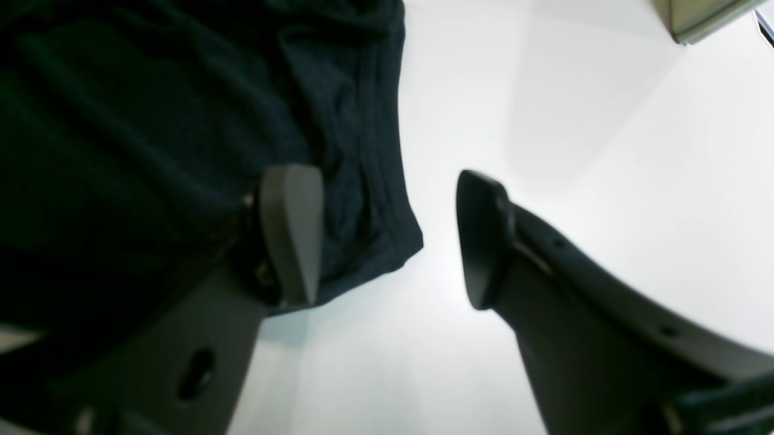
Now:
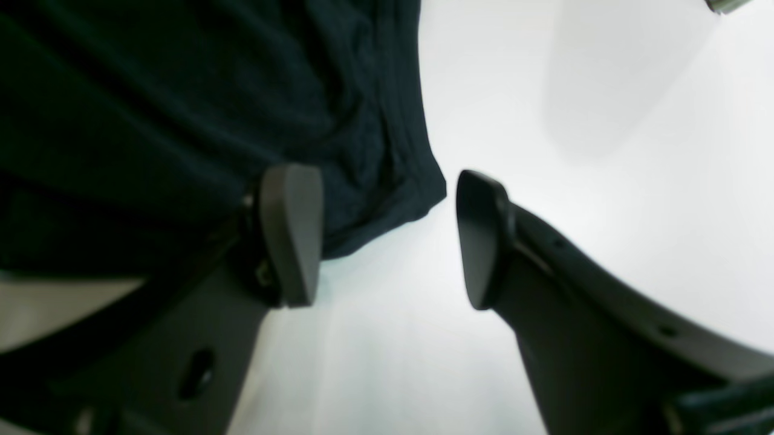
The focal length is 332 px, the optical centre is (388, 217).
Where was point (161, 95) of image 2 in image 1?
[152, 155]
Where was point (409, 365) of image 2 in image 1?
[384, 412]
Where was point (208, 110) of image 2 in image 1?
[196, 168]
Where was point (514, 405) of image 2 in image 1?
out of view
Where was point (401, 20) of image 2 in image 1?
[382, 80]
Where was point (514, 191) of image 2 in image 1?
hidden
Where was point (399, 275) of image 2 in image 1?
[376, 322]
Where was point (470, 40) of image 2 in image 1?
[447, 96]
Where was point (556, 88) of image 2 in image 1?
[528, 139]
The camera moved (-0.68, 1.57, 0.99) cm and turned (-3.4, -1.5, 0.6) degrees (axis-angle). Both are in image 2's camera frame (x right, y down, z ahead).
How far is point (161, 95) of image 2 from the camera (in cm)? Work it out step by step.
In image 1: (152, 155)
Lens distortion: small
With the camera's turn undone = (152, 155) rotated by (3.4, 1.5, -0.6) degrees = (161, 138)
Shift in y = 138 − 95 = 43 px
Pixels from centre = 138 − 217 = -79 px
Depth = (focal length × move down − pixels from centre × move ahead) / shift = (332 × 1.57 − (-79) × 0.99) / 43 = (521.24 − (-78.21)) / 43 = 599.45 / 43 = 13.9 cm
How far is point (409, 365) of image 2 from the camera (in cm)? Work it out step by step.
In image 1: (384, 412)
Lens distortion: small
With the camera's turn undone = (384, 412) rotated by (3.4, 1.5, -0.6) degrees = (395, 386)
Shift in y = 386 − 365 = 21 px
Pixels from centre = 386 − 217 = 169 px
Depth = (focal length × move down − pixels from centre × move ahead) / shift = (332 × 1.57 − 169 × 0.99) / 21 = (521.24 − 167.31) / 21 = 353.93 / 21 = 16.9 cm
